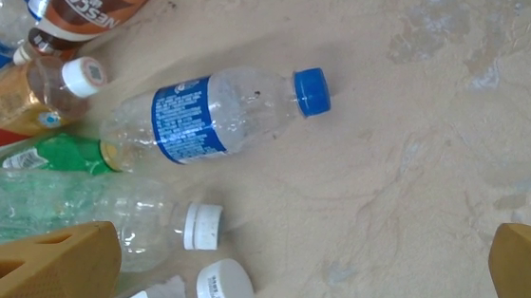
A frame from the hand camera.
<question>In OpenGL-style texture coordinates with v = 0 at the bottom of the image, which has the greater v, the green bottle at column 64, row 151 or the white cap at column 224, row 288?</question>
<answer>the green bottle</answer>
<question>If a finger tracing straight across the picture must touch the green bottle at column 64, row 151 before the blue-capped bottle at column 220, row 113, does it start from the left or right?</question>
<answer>left</answer>
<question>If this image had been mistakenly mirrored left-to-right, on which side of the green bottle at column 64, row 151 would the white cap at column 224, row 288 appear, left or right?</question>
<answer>left</answer>
